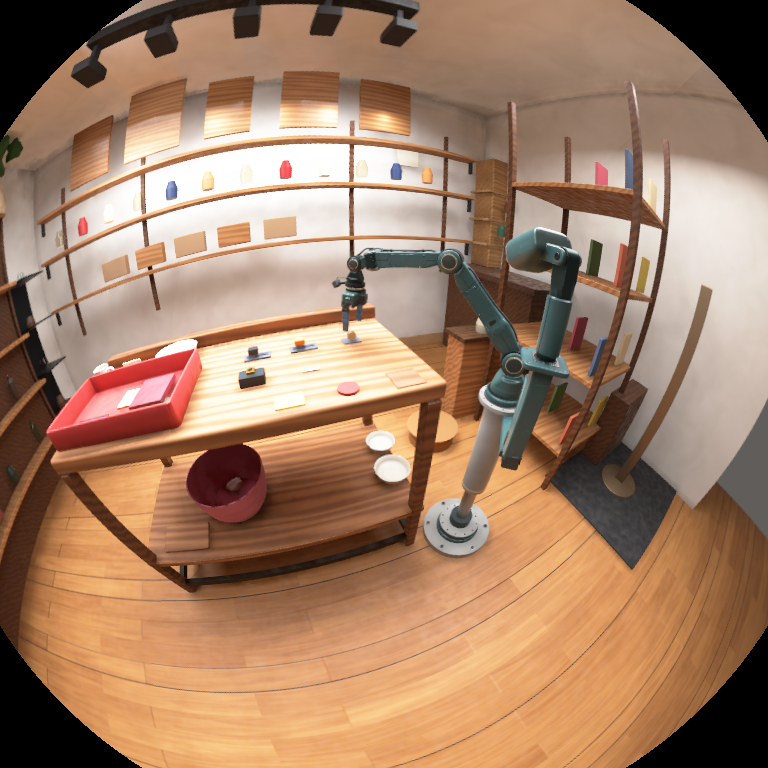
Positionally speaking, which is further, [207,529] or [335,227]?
[335,227]

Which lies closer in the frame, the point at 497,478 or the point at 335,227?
the point at 497,478

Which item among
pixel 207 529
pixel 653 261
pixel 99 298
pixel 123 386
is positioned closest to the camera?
pixel 123 386

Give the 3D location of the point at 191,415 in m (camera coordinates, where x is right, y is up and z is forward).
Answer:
(-0.519, -0.085, 0.608)

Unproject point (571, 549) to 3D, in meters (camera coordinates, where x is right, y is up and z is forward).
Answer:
(1.106, -0.977, 1.138)

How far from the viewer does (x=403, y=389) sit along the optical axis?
73.3 centimetres

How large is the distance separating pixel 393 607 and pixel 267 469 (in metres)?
0.928

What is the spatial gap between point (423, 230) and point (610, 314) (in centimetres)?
216.3

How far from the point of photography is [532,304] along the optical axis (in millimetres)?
2054

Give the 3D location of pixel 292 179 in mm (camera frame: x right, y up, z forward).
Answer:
(-876, 1959, 2007)

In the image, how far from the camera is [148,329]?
6.890 feet

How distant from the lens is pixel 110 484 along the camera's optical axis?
1320 millimetres

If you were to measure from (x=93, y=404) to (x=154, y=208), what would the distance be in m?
2.286

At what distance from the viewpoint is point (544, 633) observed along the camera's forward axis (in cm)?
75.9

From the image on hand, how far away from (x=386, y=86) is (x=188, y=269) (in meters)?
2.601

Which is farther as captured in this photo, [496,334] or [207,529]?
[207,529]

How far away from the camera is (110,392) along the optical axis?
0.668 m

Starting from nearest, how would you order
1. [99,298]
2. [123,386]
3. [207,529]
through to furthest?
[123,386]
[207,529]
[99,298]

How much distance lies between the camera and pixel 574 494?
1.452m

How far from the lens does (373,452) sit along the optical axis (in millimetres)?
1393

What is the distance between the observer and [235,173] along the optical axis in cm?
175.5

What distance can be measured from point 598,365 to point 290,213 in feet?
9.035

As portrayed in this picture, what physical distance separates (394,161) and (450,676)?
155.36 inches
